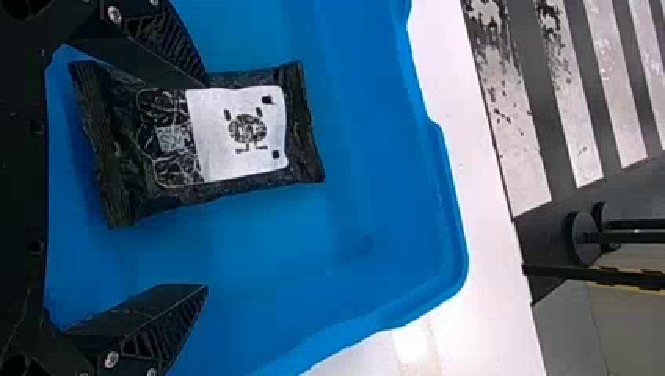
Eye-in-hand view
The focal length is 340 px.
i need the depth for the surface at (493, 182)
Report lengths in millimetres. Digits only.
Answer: 388
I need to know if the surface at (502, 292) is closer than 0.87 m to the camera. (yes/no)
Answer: Yes.
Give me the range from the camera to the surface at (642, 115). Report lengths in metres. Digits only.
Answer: 2.795
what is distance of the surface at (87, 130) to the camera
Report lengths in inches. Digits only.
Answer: 7.1
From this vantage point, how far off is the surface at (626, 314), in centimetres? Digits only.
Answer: 182.6
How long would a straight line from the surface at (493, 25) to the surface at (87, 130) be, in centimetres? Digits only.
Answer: 206.3
